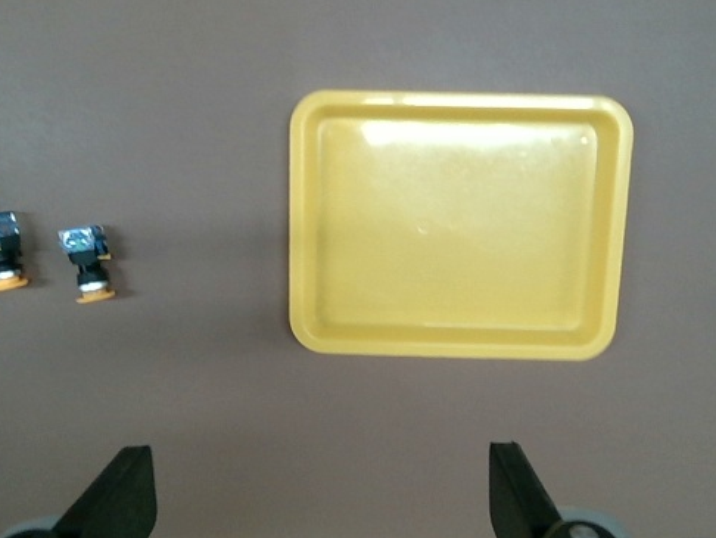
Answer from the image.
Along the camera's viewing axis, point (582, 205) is 58.1 cm out.
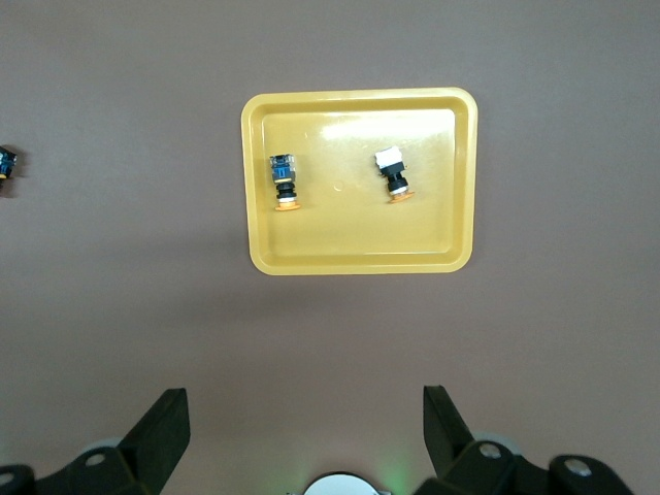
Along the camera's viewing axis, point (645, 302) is 61.7 cm out.
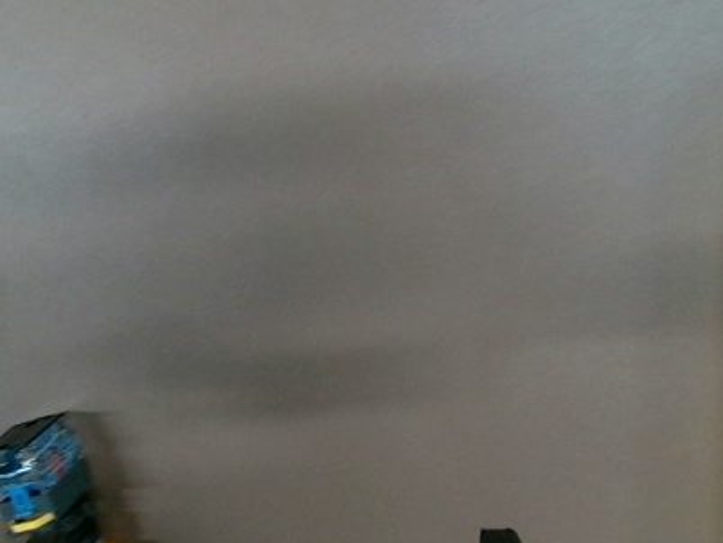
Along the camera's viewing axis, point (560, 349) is 28.4 cm out.
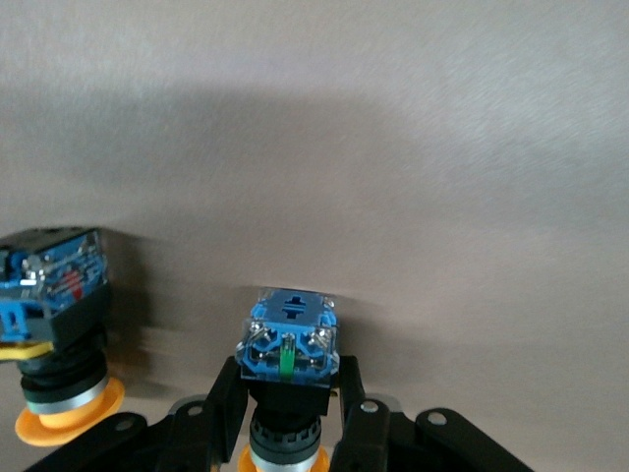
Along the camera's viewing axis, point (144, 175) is 14.9 cm out.
